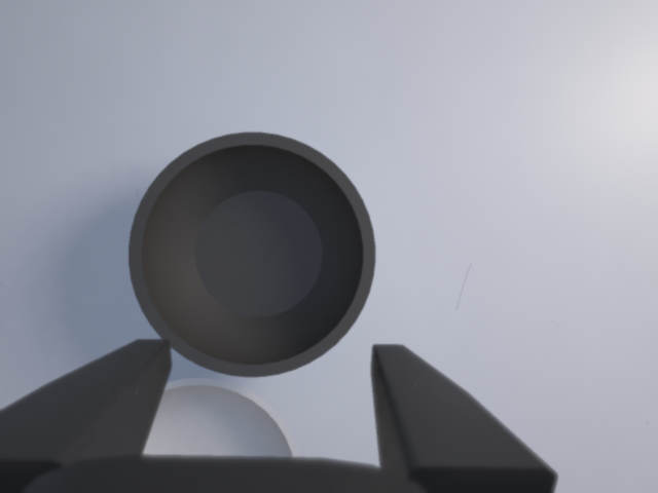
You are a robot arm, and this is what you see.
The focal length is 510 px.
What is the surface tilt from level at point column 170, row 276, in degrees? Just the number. 57
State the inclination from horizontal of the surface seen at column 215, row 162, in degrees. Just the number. 71
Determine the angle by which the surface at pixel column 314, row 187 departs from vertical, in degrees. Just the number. 33
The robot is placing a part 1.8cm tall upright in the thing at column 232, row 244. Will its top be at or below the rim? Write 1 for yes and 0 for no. 1
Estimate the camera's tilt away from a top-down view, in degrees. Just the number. 4
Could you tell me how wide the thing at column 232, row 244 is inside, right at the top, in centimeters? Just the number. 8.7
